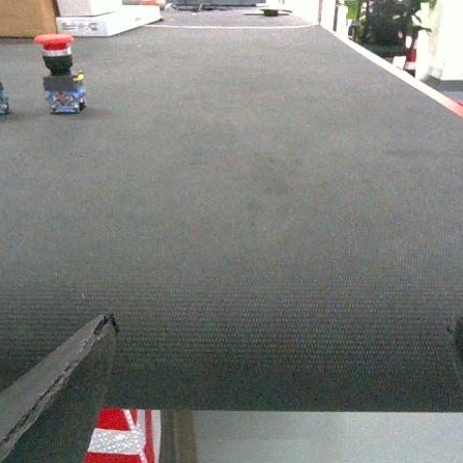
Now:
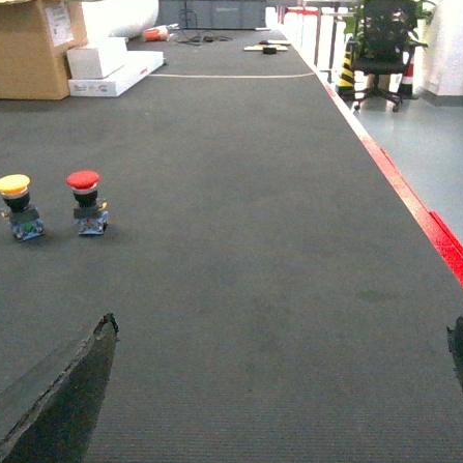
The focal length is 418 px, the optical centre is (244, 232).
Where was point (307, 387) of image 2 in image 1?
[327, 220]
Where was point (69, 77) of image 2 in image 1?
[57, 14]
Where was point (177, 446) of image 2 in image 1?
[153, 270]
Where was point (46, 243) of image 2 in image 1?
[10, 119]
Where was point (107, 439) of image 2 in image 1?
[57, 264]
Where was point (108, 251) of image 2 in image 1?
[83, 123]
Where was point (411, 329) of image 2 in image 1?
[455, 178]
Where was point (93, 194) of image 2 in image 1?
[67, 59]
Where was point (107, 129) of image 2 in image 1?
[94, 54]
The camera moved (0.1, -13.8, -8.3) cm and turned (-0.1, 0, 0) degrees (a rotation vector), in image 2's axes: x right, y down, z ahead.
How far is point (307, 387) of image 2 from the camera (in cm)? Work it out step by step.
In image 1: (327, 220)
Lens distortion: small
Without the rotation = (327, 220) rotated by (0.1, 0, 0) degrees = (327, 219)
Parallax in y = 219 − 387 = -168 px
Pixels from centre = 219 − 232 = -13 px
Depth = (focal length × move down − pixels from centre × move ahead) / parallax = (418 × (-13.8) − (-13) × (-8.3)) / (-168) = (-5768.4 − 107.9) / (-168) = -5876.3 / (-168) = 35.0 cm
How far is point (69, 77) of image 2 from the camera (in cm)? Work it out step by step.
In image 1: (57, 14)
Lens distortion: small
Without the rotation = (57, 14) rotated by (0.1, 0, 0) degrees = (57, 13)
Parallax in y = 13 − 77 = -64 px
Pixels from centre = 13 − 232 = -219 px
Depth = (focal length × move down − pixels from centre × move ahead) / parallax = (418 × (-13.8) − (-219) × (-8.3)) / (-64) = (-5768.4 − 1817.7) / (-64) = -7586.1 / (-64) = 118.5 cm
